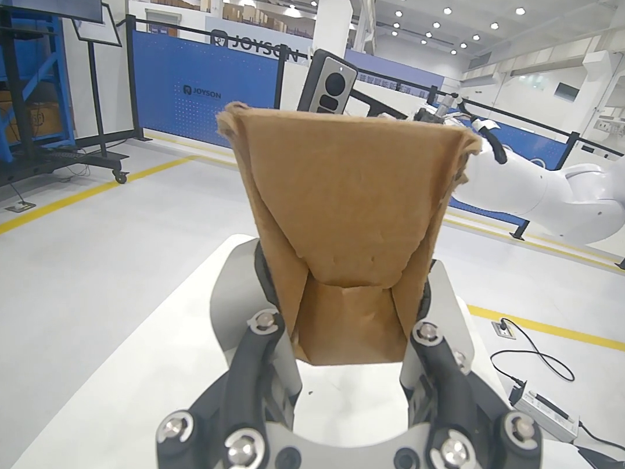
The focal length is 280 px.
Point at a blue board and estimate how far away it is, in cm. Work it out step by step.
Pixel: (186, 82)
Edge pixels: (189, 137), (209, 44)
Apparent size = √((209 − 189)² + (137 − 44)²) = 95 px
Actual size ≈ 91.8 cm
Distance from the camera = focal length × actual size / apparent size = 280 × 91.8 / 95 = 270.6 cm
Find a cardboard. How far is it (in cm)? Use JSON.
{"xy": [348, 200], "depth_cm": 8.8}
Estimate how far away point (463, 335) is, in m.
0.092
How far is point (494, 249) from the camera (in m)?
2.706
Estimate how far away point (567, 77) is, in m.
4.383
